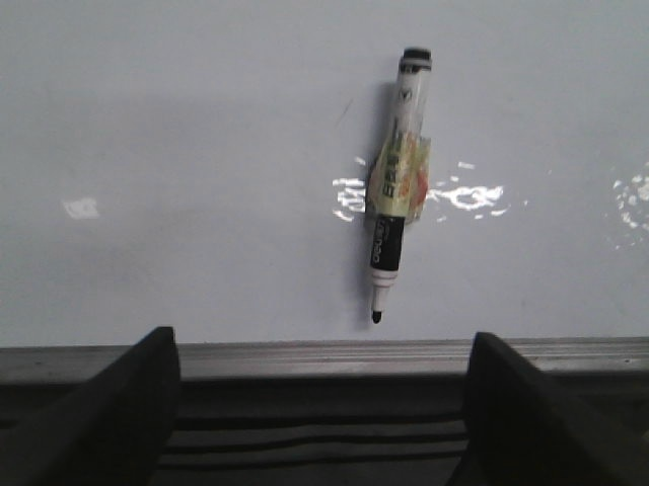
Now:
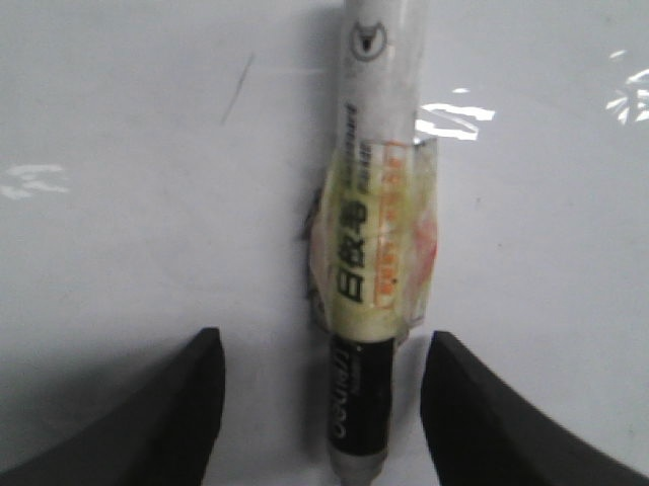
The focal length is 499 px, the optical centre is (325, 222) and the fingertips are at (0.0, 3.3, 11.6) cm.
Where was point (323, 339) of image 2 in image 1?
[373, 221]
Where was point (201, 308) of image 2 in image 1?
[314, 210]
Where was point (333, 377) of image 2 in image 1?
[376, 234]
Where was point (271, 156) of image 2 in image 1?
[355, 142]
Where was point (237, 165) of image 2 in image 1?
[339, 145]
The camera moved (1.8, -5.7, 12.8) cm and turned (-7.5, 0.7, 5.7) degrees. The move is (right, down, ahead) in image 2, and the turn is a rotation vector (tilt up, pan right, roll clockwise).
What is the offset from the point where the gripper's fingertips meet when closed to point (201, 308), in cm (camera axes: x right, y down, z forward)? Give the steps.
Match in image 1: (314, 210)
Lens distortion: small
Corrected for the turn = (314, 210) rotated by (7.5, -0.7, -5.7) degrees = (303, 146)
Shift in y = 146 - 308 = -162 px
Pixels from centre = 146 - 222 = -76 px
Depth = (focal length × move down - pixels from centre × move ahead) / shift = (499 × (-5.7) - (-76) × 12.8) / (-162) = (-2844.3 - (-972.8)) / (-162) = -1871.5 / (-162) = 11.6 cm
Right of the camera = (x - centre x) × depth / focal length = (201 - 325) × 11.6 / 499 = -2.9 cm
Down from the camera = (y - centre y) × depth / focal length = (308 - 222) × 11.6 / 499 = 2.0 cm
Offset = (right, down, depth) - fingertips = (-2.9, 2.0, 11.6) - (0.0, 3.3, 11.6) = (-2.9, -1.3, 0.0) cm
Between the fingers? maybe
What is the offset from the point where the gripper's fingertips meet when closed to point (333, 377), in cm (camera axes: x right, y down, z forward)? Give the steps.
Match in image 1: (376, 234)
Lens distortion: small
Corrected for the turn = (376, 234) rotated by (7.5, -0.7, -5.7) degrees = (368, 164)
Shift in y = 164 - 377 = -213 px
Pixels from centre = 164 - 222 = -58 px
Depth = (focal length × move down - pixels from centre × move ahead) / shift = (499 × (-5.7) - (-58) × 12.8) / (-213) = (-2844.3 - (-742.4)) / (-213) = -2101.9 / (-213) = 9.9 cm
Right of the camera = (x - centre x) × depth / focal length = (333 - 325) × 9.9 / 499 = 0.2 cm
Down from the camera = (y - centre y) × depth / focal length = (377 - 222) × 9.9 / 499 = 3.1 cm
Offset = (right, down, depth) - fingertips = (0.2, 3.1, 9.9) - (0.0, 3.3, 11.6) = (0.2, -0.2, -1.7) cm
Between the fingers? yes
